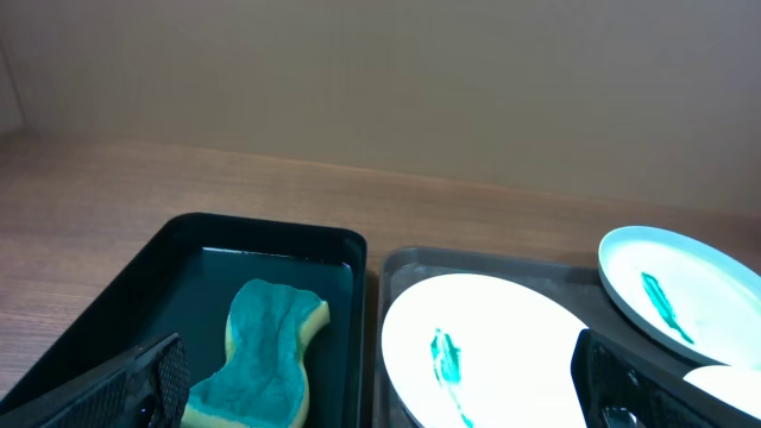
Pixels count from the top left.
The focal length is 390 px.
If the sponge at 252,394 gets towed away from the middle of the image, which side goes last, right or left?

right

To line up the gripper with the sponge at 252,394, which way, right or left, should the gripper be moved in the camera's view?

left

